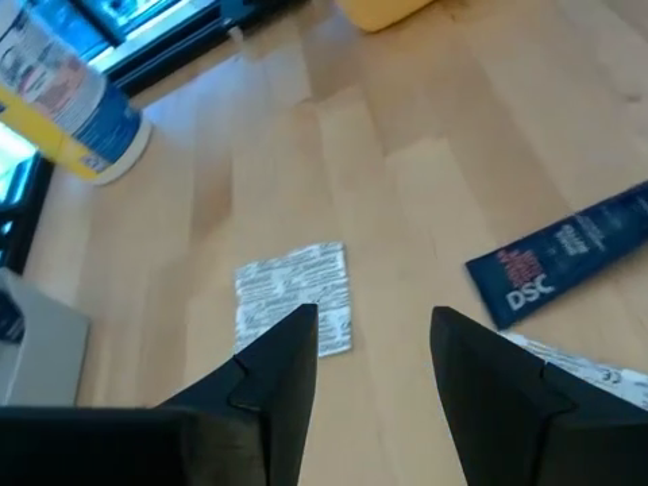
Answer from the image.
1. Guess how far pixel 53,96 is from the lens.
Around 42.5 cm.
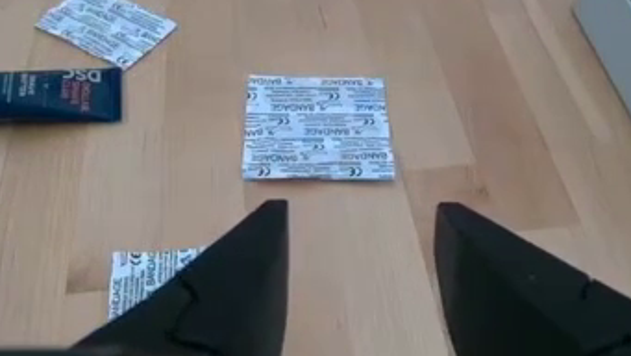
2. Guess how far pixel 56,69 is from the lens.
Around 37.9 cm.
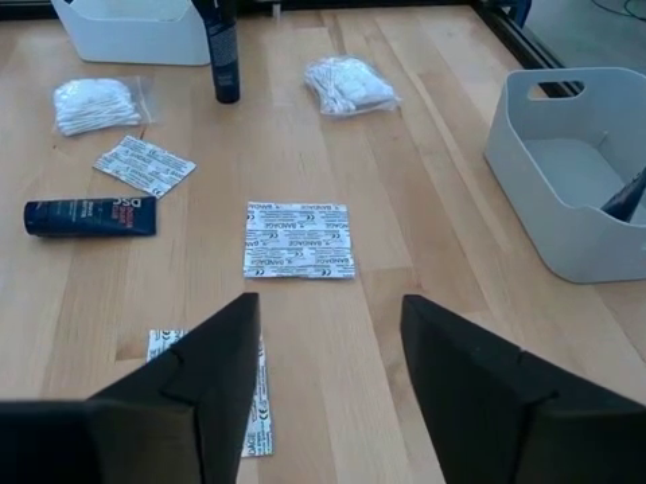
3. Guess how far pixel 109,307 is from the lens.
Around 32.2 cm.
